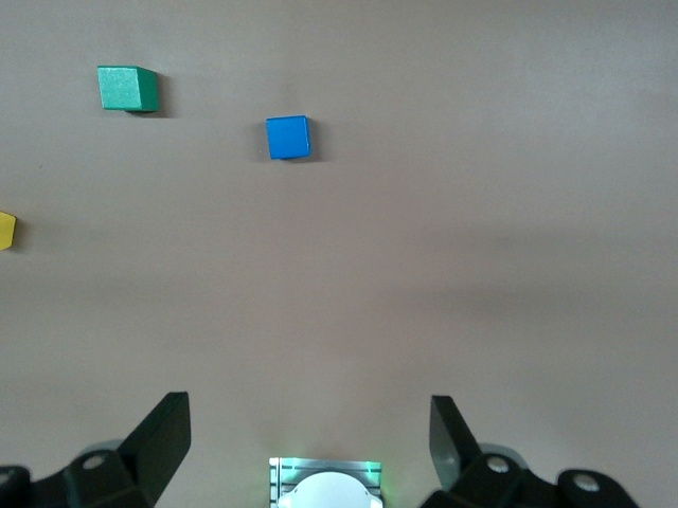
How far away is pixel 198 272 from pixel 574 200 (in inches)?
22.01

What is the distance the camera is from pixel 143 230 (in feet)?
1.94

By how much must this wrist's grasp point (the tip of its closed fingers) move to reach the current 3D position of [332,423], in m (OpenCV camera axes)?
(-0.005, 0.226, 0.530)

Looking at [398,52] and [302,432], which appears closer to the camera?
[398,52]

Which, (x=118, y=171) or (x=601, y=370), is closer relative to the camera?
(x=118, y=171)

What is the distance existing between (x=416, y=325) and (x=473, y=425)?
22.0 centimetres

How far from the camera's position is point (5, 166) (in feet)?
1.85

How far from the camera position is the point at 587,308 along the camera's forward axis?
0.64 m

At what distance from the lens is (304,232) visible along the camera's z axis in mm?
596

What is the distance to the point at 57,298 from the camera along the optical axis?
2.043 ft

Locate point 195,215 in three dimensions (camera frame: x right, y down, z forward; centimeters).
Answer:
(-21.0, -5.8, 58.7)

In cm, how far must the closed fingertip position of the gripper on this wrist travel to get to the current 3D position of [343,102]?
46.4

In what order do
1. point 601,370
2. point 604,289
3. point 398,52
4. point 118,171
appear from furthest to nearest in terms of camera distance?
point 601,370
point 604,289
point 118,171
point 398,52

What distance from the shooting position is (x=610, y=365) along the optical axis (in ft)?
2.18

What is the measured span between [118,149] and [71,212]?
0.12m

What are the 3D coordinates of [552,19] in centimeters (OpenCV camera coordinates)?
(26.9, -30.1, 51.7)

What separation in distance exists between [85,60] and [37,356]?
460 mm

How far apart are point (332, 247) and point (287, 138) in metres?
0.17

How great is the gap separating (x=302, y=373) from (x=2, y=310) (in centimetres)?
47.4

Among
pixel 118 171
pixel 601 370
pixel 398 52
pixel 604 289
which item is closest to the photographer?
pixel 398 52

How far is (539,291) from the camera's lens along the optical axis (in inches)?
24.65

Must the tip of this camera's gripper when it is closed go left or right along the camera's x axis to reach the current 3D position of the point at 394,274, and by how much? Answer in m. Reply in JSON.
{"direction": "right", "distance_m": 0.090}

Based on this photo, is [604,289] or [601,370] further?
[601,370]

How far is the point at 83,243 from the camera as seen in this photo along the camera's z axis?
59.8cm

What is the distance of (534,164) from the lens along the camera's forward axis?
1.870 ft

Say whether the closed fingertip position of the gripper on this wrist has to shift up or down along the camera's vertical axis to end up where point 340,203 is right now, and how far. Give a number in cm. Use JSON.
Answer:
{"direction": "up", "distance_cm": 13.4}

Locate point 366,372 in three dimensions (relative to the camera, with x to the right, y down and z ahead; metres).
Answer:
(0.039, 0.189, 0.664)
